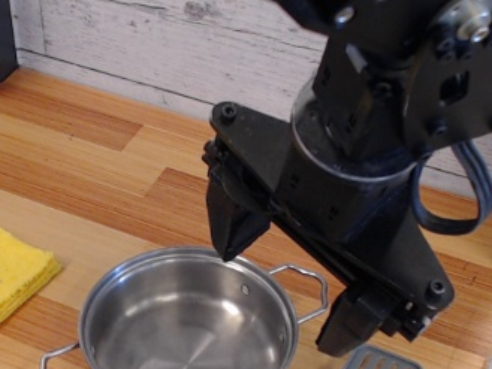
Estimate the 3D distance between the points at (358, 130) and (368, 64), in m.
0.02
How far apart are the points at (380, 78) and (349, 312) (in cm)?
10.5
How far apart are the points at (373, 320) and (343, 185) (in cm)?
5.4
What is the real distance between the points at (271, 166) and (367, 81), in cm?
8.0
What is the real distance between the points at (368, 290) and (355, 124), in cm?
7.8
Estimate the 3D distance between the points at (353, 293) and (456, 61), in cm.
11.4
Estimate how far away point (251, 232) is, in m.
0.36
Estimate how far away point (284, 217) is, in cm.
31.9
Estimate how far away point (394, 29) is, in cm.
18.9
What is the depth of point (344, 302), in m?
0.31
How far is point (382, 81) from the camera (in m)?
0.23
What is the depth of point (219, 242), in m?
0.35
